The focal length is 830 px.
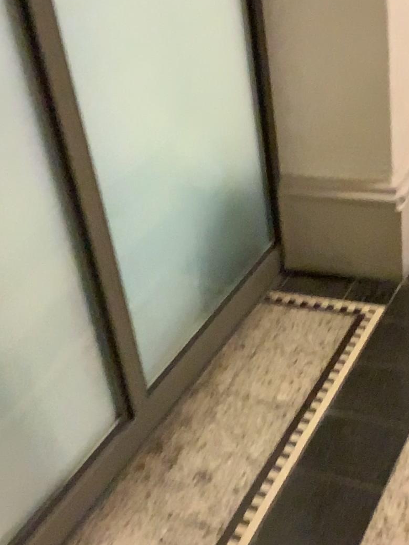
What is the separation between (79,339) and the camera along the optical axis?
1.69m

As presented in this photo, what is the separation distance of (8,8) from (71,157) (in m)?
0.29

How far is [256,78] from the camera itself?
225cm

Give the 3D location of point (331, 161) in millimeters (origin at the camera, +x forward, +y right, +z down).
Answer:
(2273, 350, -304)

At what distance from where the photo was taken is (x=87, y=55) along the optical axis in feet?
5.22

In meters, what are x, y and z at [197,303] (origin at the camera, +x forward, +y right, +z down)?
(2.15, -0.02, 0.08)

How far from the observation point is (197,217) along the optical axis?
2082 mm

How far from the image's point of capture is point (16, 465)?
61.5 inches

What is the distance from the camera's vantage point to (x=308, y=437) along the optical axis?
1.86m

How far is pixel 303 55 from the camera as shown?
7.11ft

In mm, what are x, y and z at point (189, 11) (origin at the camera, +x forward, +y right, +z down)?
(1948, -33, -604)

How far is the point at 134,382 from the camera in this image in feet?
6.09

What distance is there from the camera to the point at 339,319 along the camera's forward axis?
2259 millimetres

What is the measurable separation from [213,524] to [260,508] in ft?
0.34
